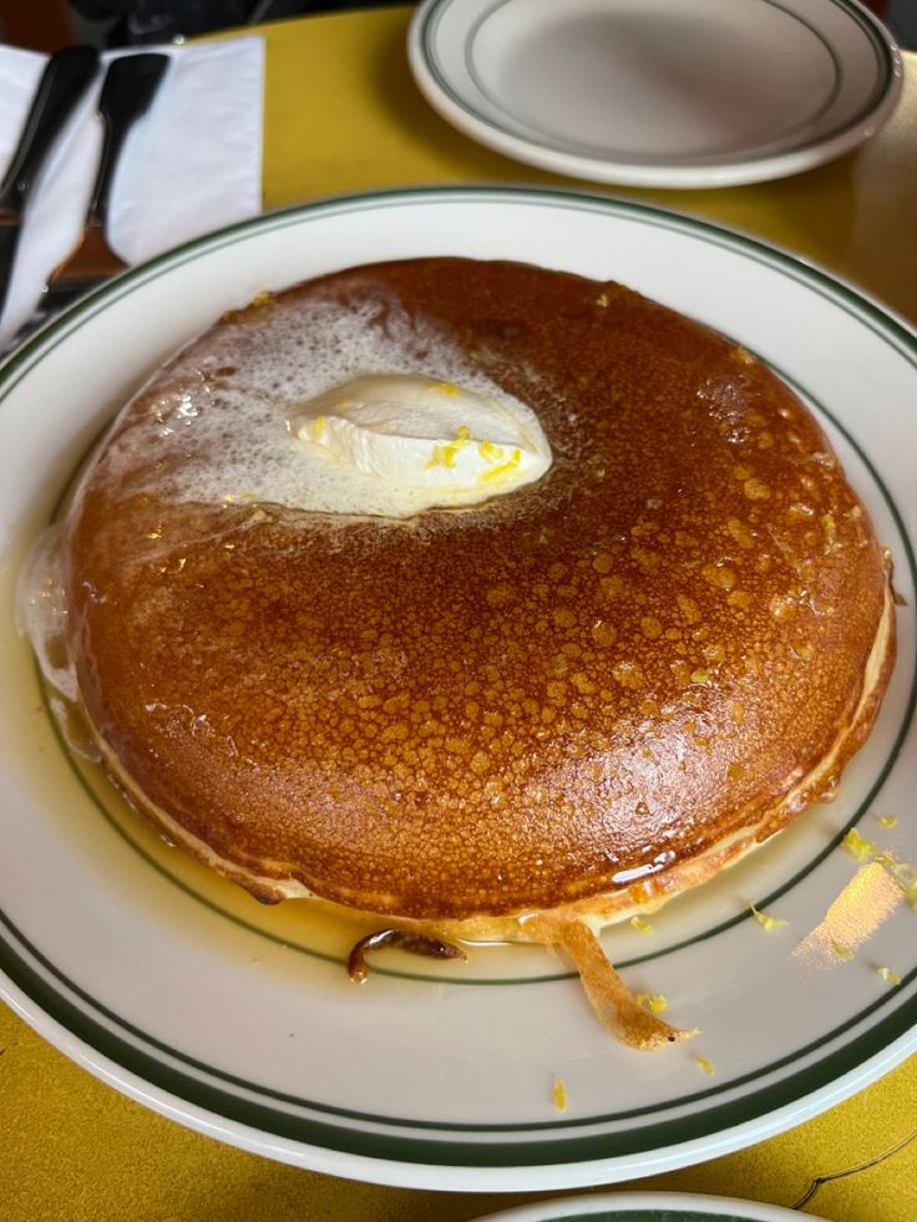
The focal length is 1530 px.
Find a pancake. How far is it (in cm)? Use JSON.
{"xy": [472, 619], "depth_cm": 36.4}
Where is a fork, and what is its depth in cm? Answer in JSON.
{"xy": [118, 122], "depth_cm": 55.6}
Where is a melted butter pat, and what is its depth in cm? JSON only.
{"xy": [421, 441], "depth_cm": 39.1}
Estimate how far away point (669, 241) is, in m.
0.489
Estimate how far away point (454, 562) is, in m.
0.374
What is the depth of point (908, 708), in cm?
39.4
